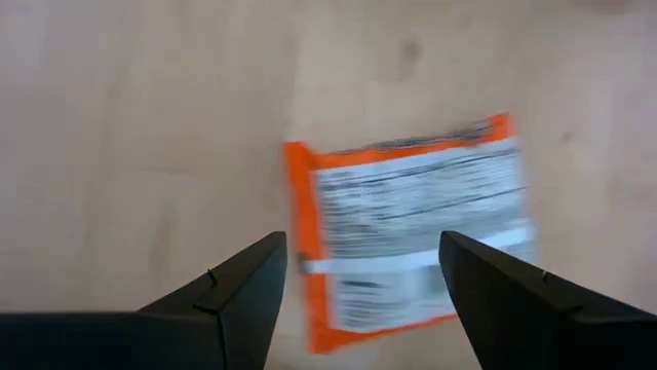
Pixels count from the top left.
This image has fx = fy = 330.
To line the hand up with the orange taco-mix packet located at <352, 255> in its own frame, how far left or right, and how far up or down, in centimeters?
0.2 right and 4.6 down
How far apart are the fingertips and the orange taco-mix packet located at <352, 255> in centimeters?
8.1
